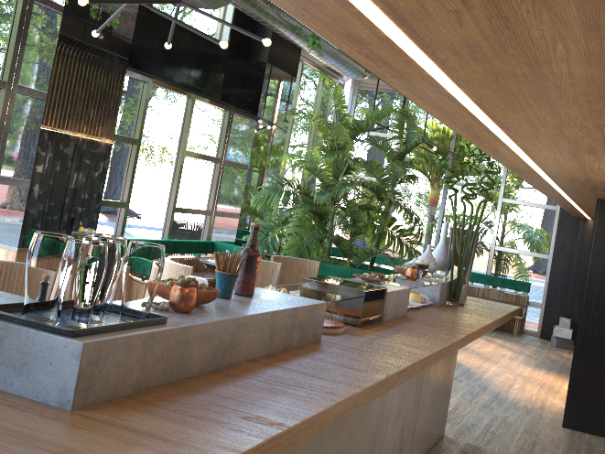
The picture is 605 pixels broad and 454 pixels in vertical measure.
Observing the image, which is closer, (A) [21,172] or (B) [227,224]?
(A) [21,172]

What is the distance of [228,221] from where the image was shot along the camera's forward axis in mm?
10768

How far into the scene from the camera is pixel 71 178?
7480 mm

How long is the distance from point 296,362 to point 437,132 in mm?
11721

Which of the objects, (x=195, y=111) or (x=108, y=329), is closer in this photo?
(x=108, y=329)

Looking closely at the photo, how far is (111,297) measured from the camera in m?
2.22

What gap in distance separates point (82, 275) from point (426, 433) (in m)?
4.13

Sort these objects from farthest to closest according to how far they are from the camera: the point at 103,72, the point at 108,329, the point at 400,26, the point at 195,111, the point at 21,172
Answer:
the point at 195,111 → the point at 103,72 → the point at 21,172 → the point at 108,329 → the point at 400,26

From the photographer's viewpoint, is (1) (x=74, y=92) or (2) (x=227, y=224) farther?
(2) (x=227, y=224)

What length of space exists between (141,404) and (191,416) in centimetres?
13

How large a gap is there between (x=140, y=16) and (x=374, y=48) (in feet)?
22.2

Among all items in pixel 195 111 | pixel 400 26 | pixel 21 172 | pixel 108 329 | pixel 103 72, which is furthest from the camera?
pixel 195 111

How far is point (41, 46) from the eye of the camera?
701 cm

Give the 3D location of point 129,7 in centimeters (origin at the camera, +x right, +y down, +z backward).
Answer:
(-166, -210, -776)

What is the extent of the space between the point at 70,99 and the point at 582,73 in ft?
19.6

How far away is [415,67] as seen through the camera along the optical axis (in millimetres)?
2329

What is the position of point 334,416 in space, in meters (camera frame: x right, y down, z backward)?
(0.09, 0.52, -2.30)

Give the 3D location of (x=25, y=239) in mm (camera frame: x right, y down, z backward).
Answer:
(-2346, 94, -7082)

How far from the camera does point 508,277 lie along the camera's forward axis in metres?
13.5

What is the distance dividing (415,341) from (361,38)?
1.89 meters

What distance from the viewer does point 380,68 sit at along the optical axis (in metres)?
2.45

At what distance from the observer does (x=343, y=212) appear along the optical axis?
425 inches

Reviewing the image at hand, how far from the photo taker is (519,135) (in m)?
3.50
